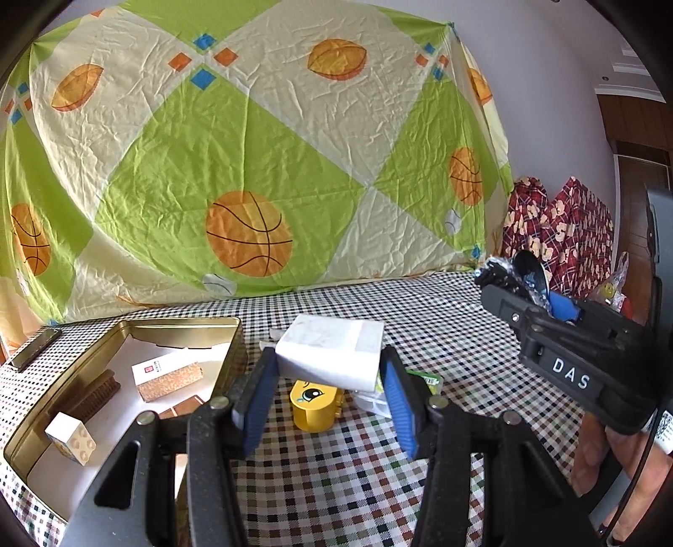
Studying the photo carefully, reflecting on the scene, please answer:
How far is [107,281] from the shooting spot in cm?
36.6

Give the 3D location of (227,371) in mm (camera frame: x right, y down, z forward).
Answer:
(-93, 77, 215)

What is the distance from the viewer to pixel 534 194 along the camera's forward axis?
66.5 cm

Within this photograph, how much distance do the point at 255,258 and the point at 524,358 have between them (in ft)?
1.413

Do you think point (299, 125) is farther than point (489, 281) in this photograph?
Yes

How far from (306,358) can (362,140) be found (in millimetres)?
482

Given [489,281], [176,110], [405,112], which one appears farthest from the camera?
[405,112]

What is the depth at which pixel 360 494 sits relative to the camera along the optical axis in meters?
0.138

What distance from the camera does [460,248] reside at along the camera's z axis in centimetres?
61.5

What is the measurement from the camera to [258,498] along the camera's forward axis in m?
0.131

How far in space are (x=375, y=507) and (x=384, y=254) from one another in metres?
0.484

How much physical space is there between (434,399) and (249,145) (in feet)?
1.495

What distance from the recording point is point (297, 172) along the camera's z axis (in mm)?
431

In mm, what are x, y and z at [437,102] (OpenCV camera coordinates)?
(274, -465, 482)

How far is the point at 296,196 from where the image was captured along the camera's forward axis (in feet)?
1.458

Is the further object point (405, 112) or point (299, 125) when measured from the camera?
point (405, 112)

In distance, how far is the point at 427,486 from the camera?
0.147ft

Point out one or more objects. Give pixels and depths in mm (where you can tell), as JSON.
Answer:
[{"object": "white box", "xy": [332, 351], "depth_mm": 110}, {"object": "checked tabletop", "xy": [336, 475], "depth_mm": 155}, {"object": "gold tin", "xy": [229, 336]}]
